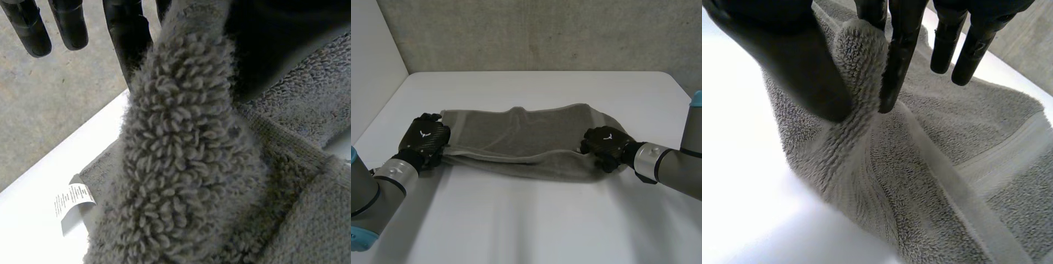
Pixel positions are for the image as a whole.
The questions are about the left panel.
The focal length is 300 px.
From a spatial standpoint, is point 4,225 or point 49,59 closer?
point 4,225

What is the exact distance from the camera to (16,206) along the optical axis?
469 millimetres

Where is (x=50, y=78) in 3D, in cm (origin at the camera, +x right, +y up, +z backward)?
(-26.3, 11.2, -61.2)

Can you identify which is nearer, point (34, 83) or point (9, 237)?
point (9, 237)

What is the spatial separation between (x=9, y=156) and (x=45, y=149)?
0.072 m

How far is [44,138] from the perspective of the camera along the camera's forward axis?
2.052 ft

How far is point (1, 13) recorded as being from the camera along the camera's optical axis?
0.554 m

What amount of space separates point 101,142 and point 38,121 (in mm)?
229

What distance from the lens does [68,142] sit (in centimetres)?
60.4

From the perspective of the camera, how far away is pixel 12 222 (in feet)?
1.371

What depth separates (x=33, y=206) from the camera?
419 mm

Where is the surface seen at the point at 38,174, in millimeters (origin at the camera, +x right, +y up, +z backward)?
(-258, -80, -544)

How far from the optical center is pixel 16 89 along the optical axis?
586 millimetres

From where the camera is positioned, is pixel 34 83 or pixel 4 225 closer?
pixel 4 225

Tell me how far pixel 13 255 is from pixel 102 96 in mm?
402

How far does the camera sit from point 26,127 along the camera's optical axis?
606mm

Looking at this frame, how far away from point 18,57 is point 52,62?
6.5 centimetres
